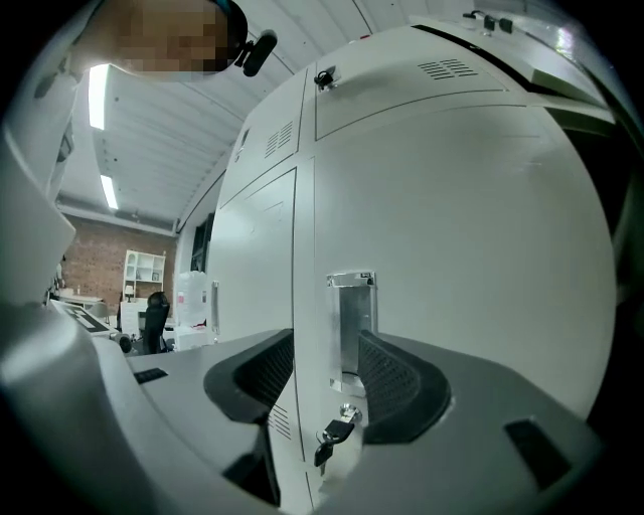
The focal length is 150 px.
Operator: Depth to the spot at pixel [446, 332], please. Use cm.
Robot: Approx. 7.9 centimeters.
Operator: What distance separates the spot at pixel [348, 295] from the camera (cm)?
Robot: Approx. 12.2 centimeters.
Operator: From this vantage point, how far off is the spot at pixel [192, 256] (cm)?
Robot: Approx. 278.0 centimeters.
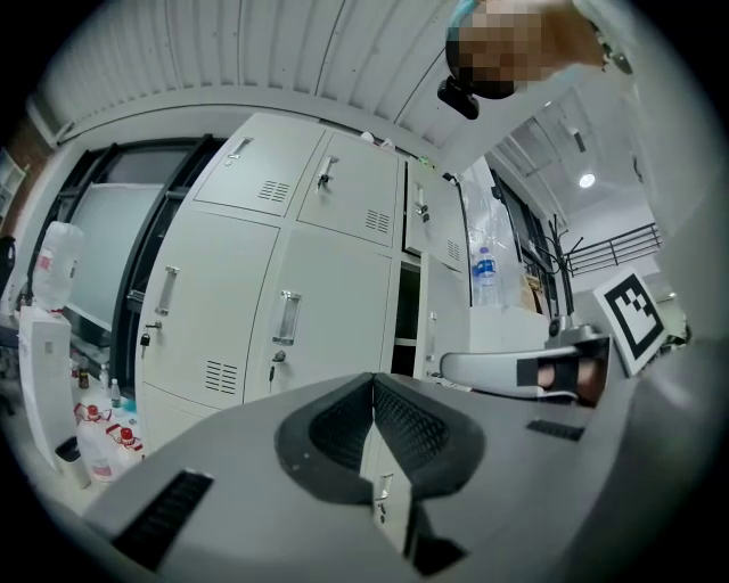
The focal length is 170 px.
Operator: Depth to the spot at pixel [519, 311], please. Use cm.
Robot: Approx. 44.5 centimeters.
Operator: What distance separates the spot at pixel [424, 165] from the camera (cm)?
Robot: Approx. 59.2 centimeters.
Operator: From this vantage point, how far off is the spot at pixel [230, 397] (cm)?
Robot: Approx. 26.0 centimeters.
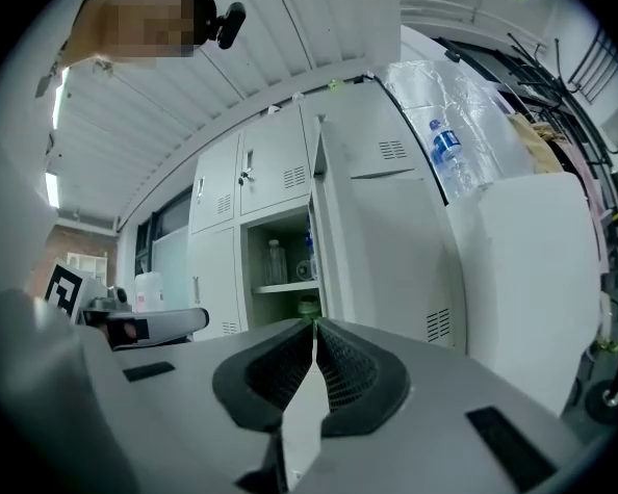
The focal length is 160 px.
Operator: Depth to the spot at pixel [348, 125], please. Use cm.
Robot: Approx. 39.0 centimeters.
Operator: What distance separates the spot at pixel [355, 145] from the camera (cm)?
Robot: Approx. 37.5 centimeters.
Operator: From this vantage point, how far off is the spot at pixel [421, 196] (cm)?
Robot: Approx. 31.2 centimeters.
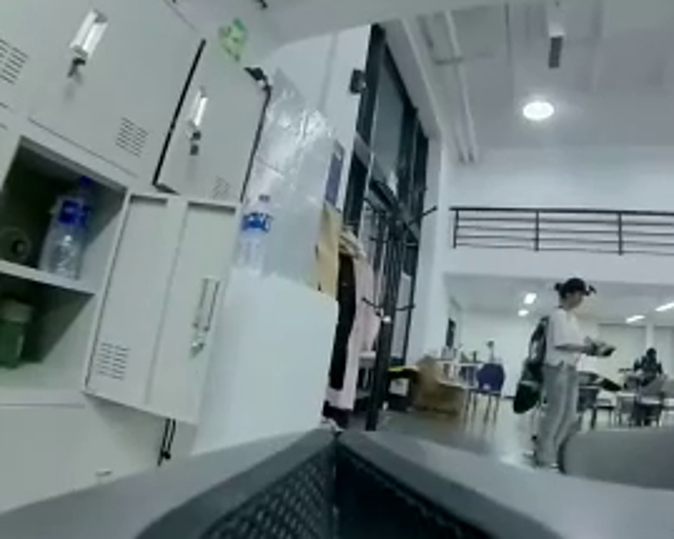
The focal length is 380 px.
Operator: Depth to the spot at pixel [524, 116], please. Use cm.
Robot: Approx. 571.0 centimeters.
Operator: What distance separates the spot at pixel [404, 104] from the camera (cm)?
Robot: Approx. 538.0 centimeters.
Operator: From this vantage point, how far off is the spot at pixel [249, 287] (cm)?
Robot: Approx. 93.7 centimeters.
